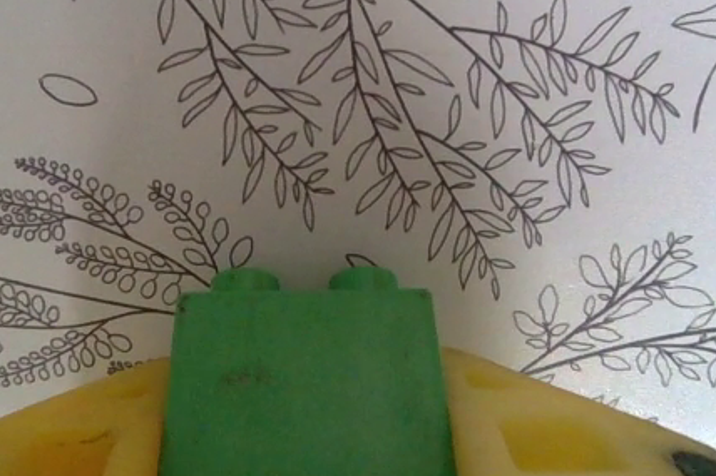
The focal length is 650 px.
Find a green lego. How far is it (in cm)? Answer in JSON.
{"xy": [306, 413], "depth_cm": 7.1}
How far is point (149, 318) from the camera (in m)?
0.094
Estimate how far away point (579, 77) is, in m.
0.088
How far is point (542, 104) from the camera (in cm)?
8.8
